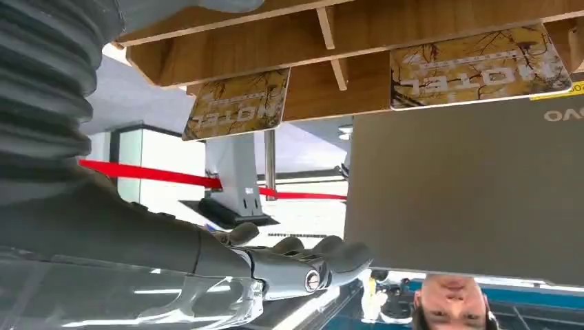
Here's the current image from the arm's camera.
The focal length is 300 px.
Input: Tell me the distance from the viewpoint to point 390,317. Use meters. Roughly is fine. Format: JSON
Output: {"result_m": 2.0}
